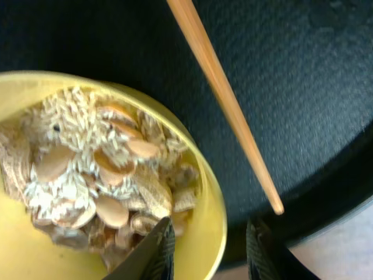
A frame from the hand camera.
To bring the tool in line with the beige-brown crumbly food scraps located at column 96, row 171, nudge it left.
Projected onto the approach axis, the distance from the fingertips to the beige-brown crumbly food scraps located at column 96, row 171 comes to 2.8 centimetres.
